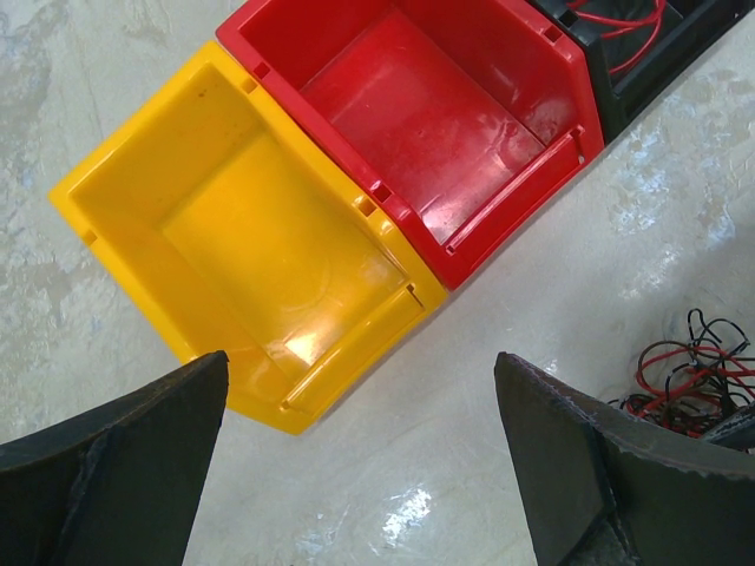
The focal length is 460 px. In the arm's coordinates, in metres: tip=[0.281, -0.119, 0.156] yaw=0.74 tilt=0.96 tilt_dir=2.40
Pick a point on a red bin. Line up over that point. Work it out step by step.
Red bin: pixel (452, 106)
Where the gripper would land: (397, 352)
Error right in the image ≈ 0.036 m
Error up in the image ≈ 0.157 m
Image right, in the arm's axes = (cos(yaw), sin(yaw)) = (cos(0.74), sin(0.74)) = (0.738, 0.674)
Image up, in the arm's axes = (-sin(yaw), cos(yaw)) = (-0.674, 0.738)
Move = error right × image right + error up × image up = 0.036 × (0.738, 0.674) + 0.157 × (-0.674, 0.738) = (-0.079, 0.140) m
Goal = tip + move = (0.281, -0.119) + (-0.079, 0.140) = (0.202, 0.021) m
Distance to move = √((-0.079)² + 0.140²) = 0.161 m
Lined up to begin with (within 0.02 m)? 0.161 ≥ 0.02, so no
